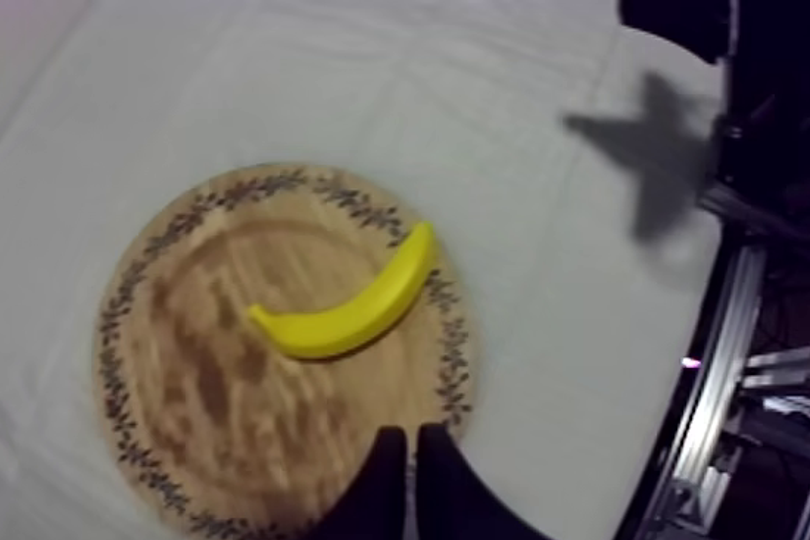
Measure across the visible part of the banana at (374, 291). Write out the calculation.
Real span: about 13.2 cm
Endpoints: (272, 342), (433, 263)
Apparent span = sqrt((433 - 272)^2 + (342 - 263)^2) = 179 px
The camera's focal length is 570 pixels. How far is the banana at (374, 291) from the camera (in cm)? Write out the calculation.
Distance = focal length * real span / apparent span = 570 * 13.2 / 179 = 42.0 cm
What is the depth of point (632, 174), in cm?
43.7
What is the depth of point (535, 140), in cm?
44.9
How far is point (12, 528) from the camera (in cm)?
41.4
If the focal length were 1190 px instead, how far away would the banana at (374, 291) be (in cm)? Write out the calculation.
Distance = focal length * real span / apparent span = 1190 * 13.2 / 179 = 87.8 cm
